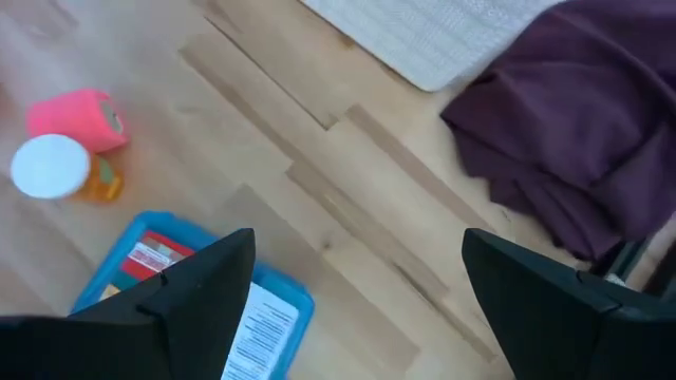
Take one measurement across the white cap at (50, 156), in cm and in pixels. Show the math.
Real span ≈ 4.4 cm
Opposite edges: (50, 134), (50, 197)
Apparent span = 197 - 134 = 63 px
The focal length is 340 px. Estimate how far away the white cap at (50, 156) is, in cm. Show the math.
Distance = focal length · real span / apparent span = 340 · 4.4 / 63 = 23.7 cm
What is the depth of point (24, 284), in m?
0.27
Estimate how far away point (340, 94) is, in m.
0.33
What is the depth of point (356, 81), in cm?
33.8
